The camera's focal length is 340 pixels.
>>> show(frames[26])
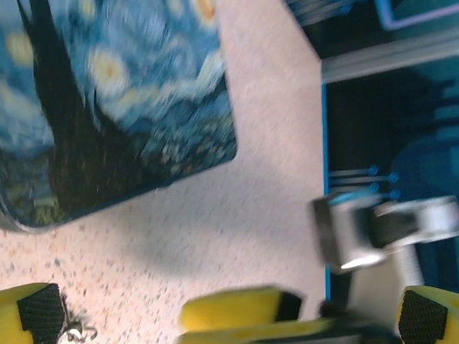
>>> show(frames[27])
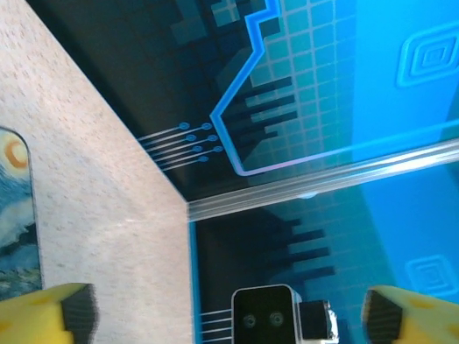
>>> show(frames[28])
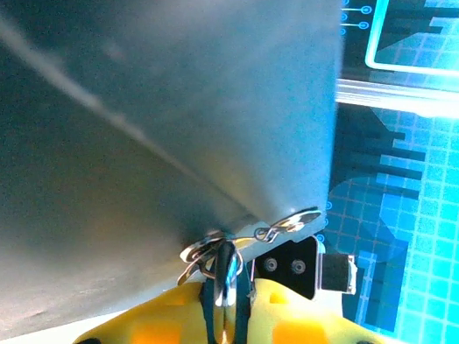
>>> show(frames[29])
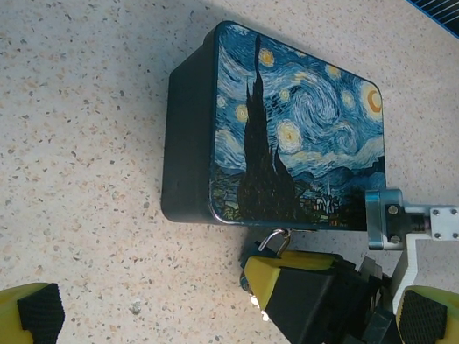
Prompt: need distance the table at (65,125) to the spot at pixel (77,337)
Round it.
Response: Approximately 0.14 meters

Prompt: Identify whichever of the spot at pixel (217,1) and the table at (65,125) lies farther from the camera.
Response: The spot at pixel (217,1)

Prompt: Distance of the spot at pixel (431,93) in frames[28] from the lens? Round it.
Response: Approximately 0.73 meters

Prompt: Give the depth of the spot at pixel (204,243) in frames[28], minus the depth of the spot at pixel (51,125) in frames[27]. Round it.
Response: -0.31 meters

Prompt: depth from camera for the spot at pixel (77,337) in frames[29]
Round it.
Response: Approximately 0.21 meters

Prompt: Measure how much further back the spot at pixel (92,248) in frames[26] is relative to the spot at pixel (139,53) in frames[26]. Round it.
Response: Approximately 0.05 meters

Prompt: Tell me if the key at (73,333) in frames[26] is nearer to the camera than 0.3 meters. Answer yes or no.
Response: Yes

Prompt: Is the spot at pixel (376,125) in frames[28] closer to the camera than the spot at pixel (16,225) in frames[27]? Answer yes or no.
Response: No

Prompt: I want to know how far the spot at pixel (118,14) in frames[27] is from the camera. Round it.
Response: Approximately 0.46 meters

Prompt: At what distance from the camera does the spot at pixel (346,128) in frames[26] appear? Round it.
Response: Approximately 0.79 meters

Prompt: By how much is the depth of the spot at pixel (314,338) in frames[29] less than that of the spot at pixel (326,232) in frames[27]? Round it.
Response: 0.54 meters

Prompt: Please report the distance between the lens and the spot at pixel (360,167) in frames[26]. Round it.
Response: Approximately 0.76 meters

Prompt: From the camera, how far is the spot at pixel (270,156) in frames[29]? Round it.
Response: Approximately 0.22 meters

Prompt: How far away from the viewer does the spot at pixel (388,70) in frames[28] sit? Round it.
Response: Approximately 0.72 meters

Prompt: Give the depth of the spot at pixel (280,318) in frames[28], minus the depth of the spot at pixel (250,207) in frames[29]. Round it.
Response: -0.14 meters

